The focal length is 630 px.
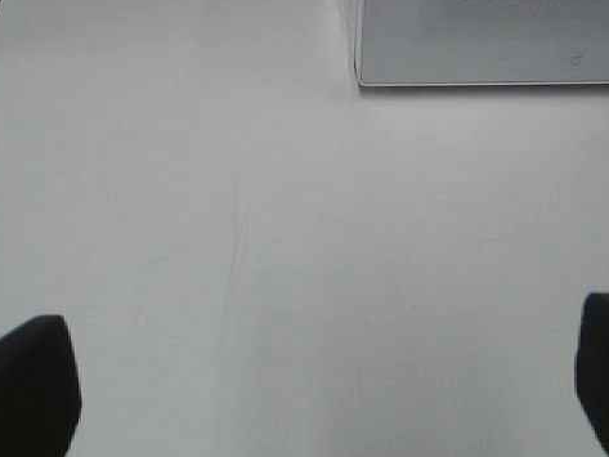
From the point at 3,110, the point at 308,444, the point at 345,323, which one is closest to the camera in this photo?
the point at 308,444

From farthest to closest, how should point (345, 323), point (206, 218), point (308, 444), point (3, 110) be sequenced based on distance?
point (3, 110)
point (206, 218)
point (345, 323)
point (308, 444)

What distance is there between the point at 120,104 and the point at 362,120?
8.02 inches

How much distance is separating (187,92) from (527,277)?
316 mm

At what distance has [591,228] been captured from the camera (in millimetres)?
445

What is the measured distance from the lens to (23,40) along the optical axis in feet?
1.948

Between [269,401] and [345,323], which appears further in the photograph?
[345,323]

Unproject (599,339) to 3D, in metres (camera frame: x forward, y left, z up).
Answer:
(0.113, -0.053, -0.020)

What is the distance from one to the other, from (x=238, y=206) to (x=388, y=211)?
109 mm

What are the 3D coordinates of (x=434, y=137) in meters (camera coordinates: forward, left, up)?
(0.504, -0.105, 0.074)

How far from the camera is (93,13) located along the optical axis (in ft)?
2.025

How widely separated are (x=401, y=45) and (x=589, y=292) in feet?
0.755

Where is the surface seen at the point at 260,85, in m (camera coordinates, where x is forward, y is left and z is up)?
(0.548, 0.038, 0.124)

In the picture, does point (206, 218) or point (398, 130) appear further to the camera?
point (398, 130)

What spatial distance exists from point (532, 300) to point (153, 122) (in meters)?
0.322

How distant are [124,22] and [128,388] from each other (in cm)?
37.1

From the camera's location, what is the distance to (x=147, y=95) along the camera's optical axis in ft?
1.785

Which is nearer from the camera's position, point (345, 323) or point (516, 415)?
point (516, 415)

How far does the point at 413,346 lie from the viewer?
396 mm

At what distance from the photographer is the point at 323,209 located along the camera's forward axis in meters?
0.463

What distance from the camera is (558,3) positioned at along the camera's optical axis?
0.463 metres

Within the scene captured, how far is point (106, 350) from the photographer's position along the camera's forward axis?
0.402m

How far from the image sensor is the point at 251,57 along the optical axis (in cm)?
57.2
